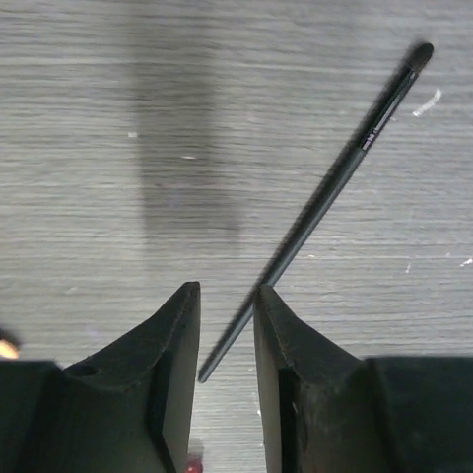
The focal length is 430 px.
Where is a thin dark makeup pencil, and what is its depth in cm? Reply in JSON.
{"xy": [347, 163], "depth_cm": 16.0}
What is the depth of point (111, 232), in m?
0.169
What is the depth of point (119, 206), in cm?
16.4
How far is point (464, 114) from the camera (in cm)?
15.5
